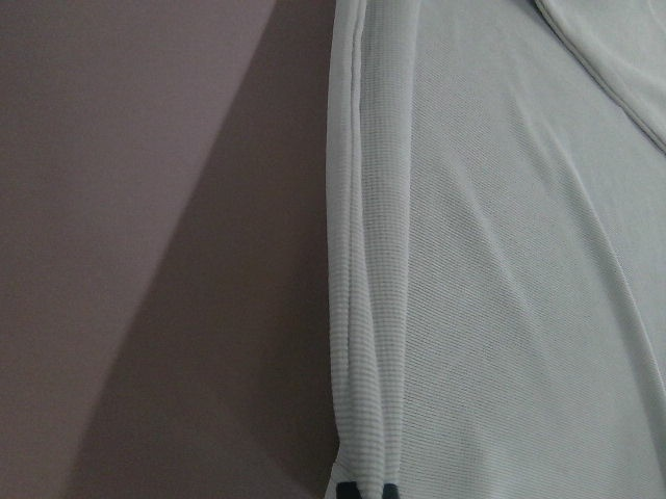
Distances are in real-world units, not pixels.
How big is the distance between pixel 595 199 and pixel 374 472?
32.8 centimetres

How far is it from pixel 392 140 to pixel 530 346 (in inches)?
7.34

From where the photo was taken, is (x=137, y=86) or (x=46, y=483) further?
(x=137, y=86)

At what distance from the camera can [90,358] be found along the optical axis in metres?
0.199

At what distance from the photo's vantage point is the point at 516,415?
30.9 centimetres

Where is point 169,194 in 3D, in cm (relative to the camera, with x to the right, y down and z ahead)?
(-7.6, -2.7, 22.4)

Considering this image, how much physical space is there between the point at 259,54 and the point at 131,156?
8.9 cm

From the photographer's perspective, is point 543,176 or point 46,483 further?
point 543,176

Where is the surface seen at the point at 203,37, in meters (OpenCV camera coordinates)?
(-0.065, -0.107, 0.241)

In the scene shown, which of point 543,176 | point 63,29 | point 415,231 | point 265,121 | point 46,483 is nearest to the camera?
point 46,483

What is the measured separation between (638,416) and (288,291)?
0.321 meters

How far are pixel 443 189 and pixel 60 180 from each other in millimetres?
211

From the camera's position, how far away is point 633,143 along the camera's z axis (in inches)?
17.20

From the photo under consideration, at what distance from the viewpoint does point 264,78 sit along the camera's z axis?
25.6 cm

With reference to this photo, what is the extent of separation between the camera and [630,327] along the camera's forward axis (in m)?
0.394

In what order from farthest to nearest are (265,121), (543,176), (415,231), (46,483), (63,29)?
(543,176) > (415,231) > (265,121) > (63,29) > (46,483)

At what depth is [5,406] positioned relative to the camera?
0.183m

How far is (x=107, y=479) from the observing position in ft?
0.641

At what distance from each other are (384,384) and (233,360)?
0.083m

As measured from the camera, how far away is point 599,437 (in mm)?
356

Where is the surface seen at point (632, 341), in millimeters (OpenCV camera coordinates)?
(243, 73, 393)

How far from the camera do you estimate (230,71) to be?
0.808 ft

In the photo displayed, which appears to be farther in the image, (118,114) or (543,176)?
(543,176)
